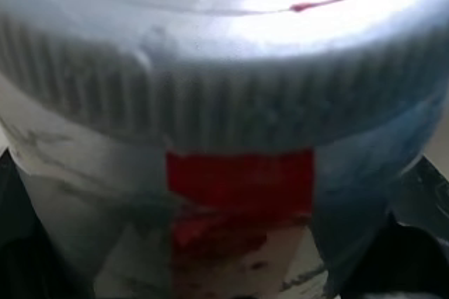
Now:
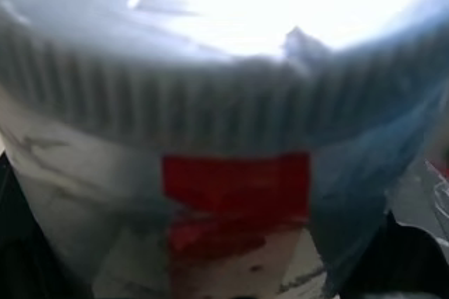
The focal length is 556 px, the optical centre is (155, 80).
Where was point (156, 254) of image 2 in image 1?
on the gripper
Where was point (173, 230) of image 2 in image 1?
on the gripper
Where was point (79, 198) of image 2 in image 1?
on the gripper
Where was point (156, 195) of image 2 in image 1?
on the gripper
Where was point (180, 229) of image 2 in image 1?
on the gripper
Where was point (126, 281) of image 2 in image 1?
on the gripper
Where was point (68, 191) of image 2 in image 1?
on the gripper
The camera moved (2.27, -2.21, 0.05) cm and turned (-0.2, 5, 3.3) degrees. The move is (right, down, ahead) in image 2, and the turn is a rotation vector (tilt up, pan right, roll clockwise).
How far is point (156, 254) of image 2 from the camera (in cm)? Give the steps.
Match in image 1: it moves with the camera, so can't triangulate
Estimated depth ≈ 7.0 cm
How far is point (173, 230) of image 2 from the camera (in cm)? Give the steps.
Match in image 1: it moves with the camera, so can't triangulate
Estimated depth ≈ 6.5 cm
